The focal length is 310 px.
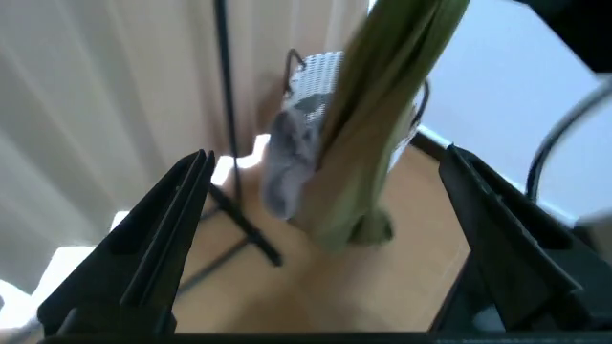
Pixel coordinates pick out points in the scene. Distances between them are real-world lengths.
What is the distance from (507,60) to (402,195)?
1.864ft

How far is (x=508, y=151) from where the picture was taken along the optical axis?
1201 mm

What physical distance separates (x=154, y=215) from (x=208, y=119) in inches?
32.78

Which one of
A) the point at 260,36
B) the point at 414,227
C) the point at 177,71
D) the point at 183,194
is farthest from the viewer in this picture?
the point at 414,227

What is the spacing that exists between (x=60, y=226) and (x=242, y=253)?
47.1 cm

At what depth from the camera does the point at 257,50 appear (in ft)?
3.029

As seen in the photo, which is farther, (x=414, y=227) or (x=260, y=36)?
(x=414, y=227)

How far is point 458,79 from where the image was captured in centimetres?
116.8

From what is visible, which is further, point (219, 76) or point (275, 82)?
point (275, 82)

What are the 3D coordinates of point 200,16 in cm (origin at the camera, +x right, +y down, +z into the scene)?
(-23.2, -35.0, 71.2)

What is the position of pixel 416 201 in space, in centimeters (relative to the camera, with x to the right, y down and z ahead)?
(42.0, 11.5, 114.9)

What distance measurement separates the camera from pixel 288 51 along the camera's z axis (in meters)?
1.028

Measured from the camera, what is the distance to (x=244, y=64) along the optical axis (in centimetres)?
91.0

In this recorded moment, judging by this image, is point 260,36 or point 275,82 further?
point 275,82

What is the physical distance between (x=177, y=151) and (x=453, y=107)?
1.041 m

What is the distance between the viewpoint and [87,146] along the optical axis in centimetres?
71.6

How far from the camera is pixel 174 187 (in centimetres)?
15.8

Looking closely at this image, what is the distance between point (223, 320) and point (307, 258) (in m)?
0.293

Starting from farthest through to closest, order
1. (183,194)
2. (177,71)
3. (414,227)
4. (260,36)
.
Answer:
(414,227)
(260,36)
(177,71)
(183,194)

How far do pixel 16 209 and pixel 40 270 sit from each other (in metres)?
0.219

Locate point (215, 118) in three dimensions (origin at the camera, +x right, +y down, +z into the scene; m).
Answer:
(-0.263, -0.156, 0.953)

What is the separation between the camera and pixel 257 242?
3.145 feet

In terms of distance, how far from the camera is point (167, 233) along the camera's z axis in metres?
0.133
